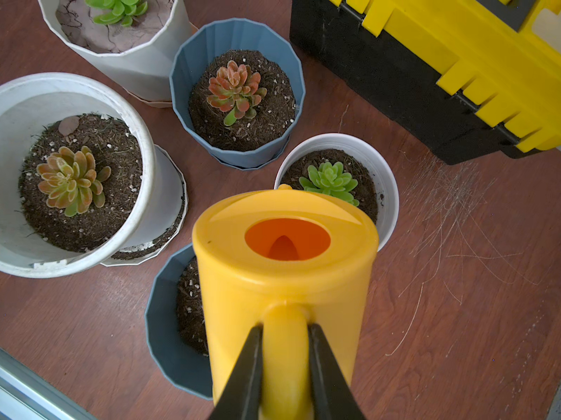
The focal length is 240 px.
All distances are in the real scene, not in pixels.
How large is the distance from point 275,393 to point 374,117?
394 millimetres

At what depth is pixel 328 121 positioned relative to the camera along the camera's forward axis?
0.371 m

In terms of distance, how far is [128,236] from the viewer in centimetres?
20.8

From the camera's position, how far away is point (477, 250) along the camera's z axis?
363 millimetres

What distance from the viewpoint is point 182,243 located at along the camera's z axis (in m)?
0.344

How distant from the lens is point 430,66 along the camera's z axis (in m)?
0.246

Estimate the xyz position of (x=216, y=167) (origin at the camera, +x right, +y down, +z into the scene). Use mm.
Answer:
(-96, -59, 354)

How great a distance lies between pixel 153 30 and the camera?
26.3 cm

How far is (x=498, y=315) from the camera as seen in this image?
14.08 inches

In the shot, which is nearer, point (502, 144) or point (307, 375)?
point (307, 375)

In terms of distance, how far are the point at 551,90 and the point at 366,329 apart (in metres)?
0.324

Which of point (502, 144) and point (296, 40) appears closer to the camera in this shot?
point (502, 144)

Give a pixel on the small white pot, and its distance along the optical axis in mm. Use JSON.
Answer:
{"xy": [386, 189], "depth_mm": 256}

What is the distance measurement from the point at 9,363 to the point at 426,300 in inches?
22.84

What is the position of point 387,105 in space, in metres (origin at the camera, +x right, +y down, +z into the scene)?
(0.162, -0.147, 0.349)

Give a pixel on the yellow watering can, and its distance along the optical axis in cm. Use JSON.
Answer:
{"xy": [281, 280], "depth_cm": 7.4}

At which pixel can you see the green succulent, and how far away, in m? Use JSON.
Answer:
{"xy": [328, 179], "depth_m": 0.251}

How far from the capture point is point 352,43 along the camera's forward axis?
0.971 feet

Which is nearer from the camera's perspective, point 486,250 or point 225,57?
point 225,57

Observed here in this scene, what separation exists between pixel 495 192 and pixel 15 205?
0.628m
